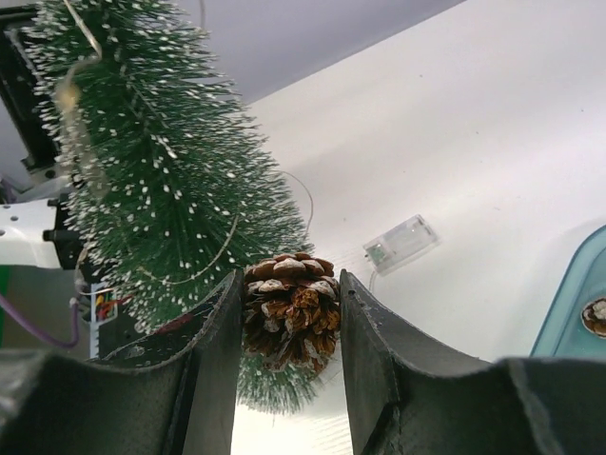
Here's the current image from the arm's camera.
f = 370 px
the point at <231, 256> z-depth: 6.8in
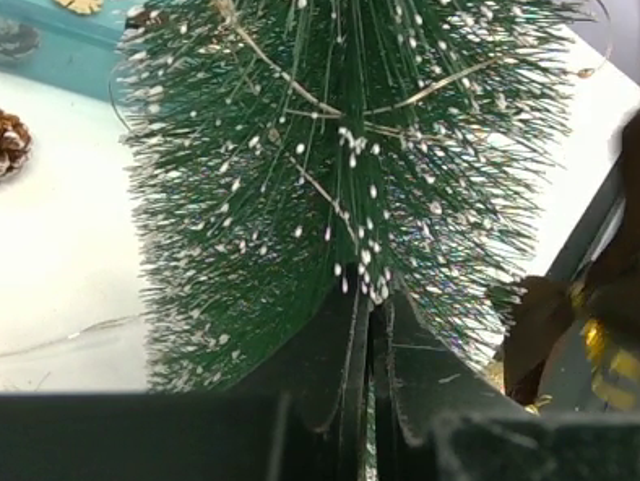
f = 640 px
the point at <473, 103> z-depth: 5.1in
